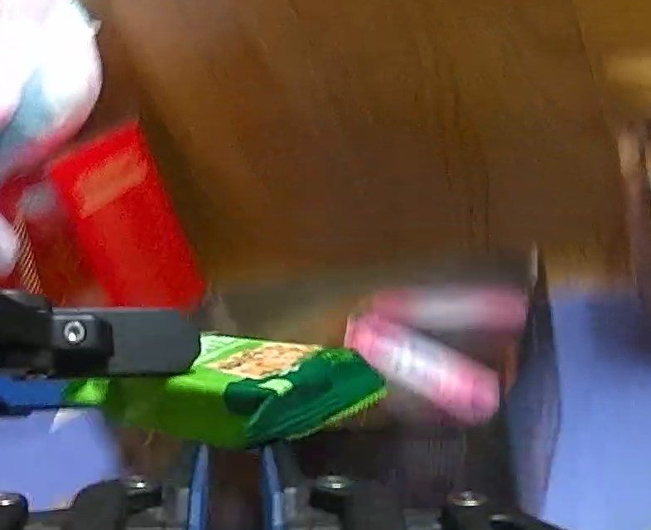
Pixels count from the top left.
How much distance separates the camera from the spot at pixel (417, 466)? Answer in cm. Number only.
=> 20.0
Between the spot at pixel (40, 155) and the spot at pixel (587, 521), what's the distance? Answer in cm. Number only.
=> 39.2
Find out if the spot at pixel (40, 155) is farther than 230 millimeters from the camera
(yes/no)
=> yes
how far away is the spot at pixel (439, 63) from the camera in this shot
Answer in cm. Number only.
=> 36.8
